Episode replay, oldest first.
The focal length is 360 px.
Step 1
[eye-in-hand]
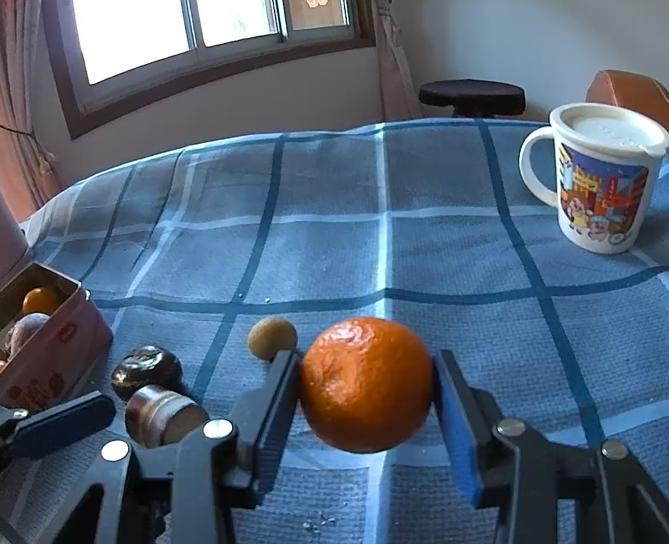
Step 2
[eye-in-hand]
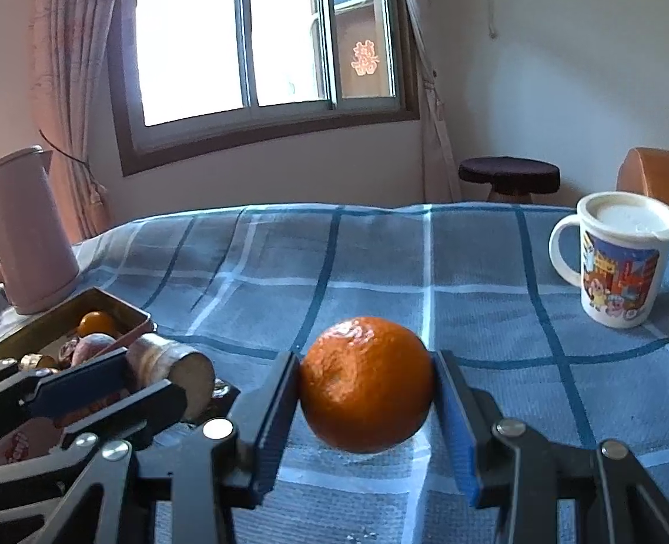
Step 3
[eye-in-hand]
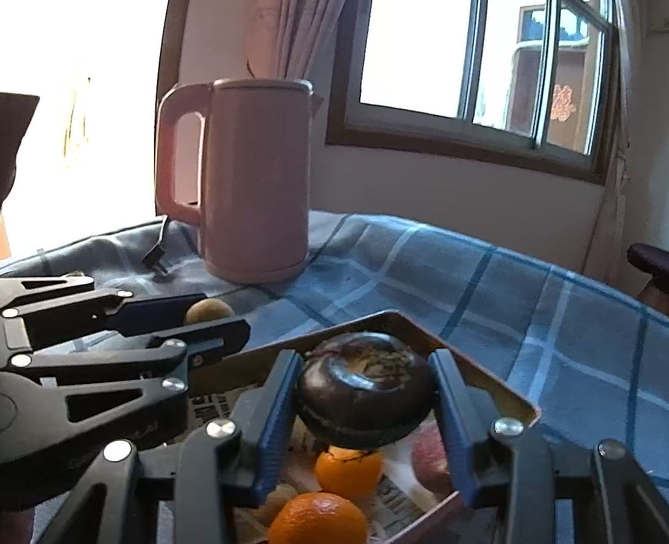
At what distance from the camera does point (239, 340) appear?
The camera is separated from point (239, 340) by 16.4 cm.
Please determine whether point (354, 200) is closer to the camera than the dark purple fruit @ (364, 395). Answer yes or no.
No
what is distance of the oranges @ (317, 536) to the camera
Seen from the camera, the oranges @ (317, 536) lie at a depth of 11.9 cm.
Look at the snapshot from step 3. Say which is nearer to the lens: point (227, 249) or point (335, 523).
In the depth comparison of point (227, 249) and point (335, 523), the closer one is point (335, 523).
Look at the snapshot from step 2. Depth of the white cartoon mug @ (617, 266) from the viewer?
The distance from the camera to the white cartoon mug @ (617, 266) is 21.4 cm.
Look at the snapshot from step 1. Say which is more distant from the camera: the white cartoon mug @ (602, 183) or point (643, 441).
Measured from the camera, the farther of the white cartoon mug @ (602, 183) and point (643, 441) is the white cartoon mug @ (602, 183).
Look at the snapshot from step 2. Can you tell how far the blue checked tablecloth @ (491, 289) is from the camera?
The camera sees the blue checked tablecloth @ (491, 289) at a depth of 31.9 cm.
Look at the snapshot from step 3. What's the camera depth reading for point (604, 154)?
The range from the camera to point (604, 154) is 171.4 cm.
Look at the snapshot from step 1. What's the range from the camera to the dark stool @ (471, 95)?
From where the picture was taken, the dark stool @ (471, 95) is about 164.2 cm away.
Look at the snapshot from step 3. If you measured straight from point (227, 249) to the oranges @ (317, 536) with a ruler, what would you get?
The direct distance between point (227, 249) and the oranges @ (317, 536) works out to 33.2 cm.
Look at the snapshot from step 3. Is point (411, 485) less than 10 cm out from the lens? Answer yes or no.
No
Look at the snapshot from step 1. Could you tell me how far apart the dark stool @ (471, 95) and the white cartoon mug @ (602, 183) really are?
The Euclidean distance from the dark stool @ (471, 95) to the white cartoon mug @ (602, 183) measures 178.3 cm.
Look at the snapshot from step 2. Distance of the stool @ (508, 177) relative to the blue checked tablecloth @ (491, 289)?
The Euclidean distance from the blue checked tablecloth @ (491, 289) to the stool @ (508, 177) measures 174.3 cm.
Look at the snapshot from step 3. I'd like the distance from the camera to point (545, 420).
From the lens, point (545, 420) is about 22.7 cm away.
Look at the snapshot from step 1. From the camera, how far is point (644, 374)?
Seen from the camera, point (644, 374) lies at a depth of 13.4 cm.
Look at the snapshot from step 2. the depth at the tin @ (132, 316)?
Judging by eye, the tin @ (132, 316) is 28.1 cm from the camera.
